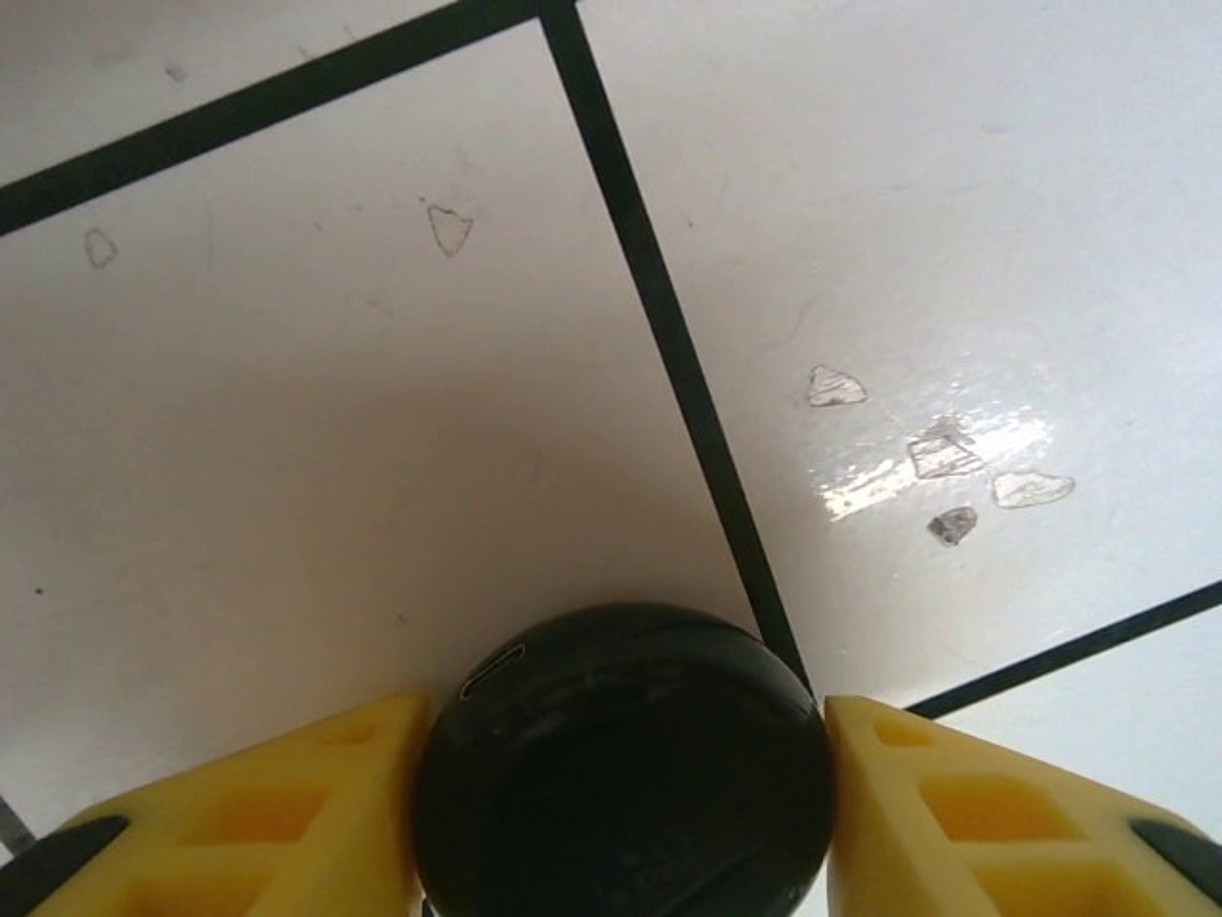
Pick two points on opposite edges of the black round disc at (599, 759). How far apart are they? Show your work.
Actual span ≈ 4.5 cm
Endpoints: (421, 759), (831, 759)
Span in pixels = 831 - 421 = 410 px
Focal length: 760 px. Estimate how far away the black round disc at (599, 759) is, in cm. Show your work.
Distance = focal length · actual span / span in pixels = 760 · 4.5 / 410 = 8.3 cm
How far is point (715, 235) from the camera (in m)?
0.083
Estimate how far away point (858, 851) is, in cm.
7.4
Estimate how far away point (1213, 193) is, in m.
0.087
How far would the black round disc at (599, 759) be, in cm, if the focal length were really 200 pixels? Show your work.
Distance = focal length · actual span / span in pixels = 200 · 4.5 / 410 = 2.2 cm
